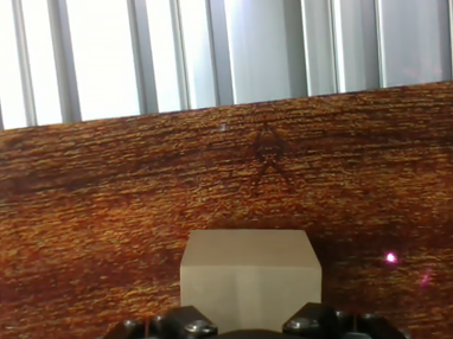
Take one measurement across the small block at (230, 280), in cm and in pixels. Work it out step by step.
True size ≈ 5.1 cm
Opposite edges: (180, 280), (321, 280)
Size in pixels = 321 - 180 = 141 px
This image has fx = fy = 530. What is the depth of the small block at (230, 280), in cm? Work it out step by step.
Depth = focal length * true size / size in pixels = 530 * 5.1 / 141 = 19.2 cm
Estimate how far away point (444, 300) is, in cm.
29.5
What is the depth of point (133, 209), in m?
0.284
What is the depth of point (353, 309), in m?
0.293
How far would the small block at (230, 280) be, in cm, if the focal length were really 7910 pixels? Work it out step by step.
Depth = focal length * true size / size in pixels = 7910 * 5.1 / 141 = 286.1 cm
